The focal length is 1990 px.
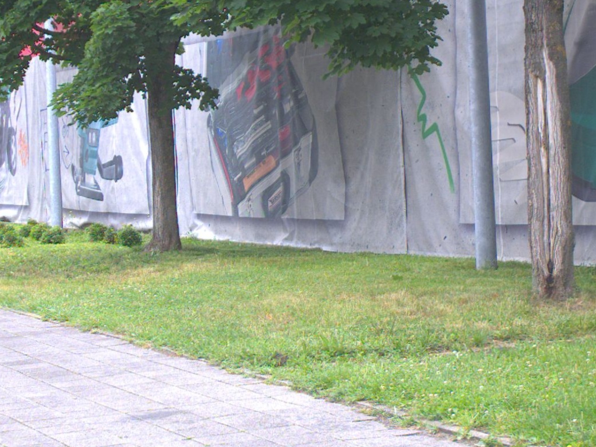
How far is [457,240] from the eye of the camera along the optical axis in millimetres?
22231

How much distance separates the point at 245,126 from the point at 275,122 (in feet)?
3.94

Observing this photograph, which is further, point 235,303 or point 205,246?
point 205,246

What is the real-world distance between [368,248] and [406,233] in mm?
1204

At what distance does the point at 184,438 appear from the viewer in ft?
34.7

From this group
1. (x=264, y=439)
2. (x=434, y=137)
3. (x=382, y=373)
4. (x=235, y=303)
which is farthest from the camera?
(x=434, y=137)

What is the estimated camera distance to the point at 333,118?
2517 centimetres

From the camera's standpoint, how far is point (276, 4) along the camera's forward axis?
1553 cm

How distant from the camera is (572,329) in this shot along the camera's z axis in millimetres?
14004

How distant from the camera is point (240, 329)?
15.3 meters

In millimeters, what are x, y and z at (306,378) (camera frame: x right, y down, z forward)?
(53, 969, 12500)

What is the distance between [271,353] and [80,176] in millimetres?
24138

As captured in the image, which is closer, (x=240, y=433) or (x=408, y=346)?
(x=240, y=433)

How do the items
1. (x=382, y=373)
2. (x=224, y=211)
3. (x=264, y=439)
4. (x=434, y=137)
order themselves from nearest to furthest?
1. (x=264, y=439)
2. (x=382, y=373)
3. (x=434, y=137)
4. (x=224, y=211)

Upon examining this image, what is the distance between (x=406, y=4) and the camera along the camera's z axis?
16154mm

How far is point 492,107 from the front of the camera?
19.4m

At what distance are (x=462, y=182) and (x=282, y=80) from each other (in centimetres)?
549

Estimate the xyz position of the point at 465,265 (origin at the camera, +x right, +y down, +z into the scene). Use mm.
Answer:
(1696, 419, 20284)

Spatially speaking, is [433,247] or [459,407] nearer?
[459,407]

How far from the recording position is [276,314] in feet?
52.7

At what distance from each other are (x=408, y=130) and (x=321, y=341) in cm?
932

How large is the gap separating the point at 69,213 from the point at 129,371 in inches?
828

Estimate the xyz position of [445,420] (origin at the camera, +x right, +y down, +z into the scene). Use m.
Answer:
(0.76, 1.01, 10.33)
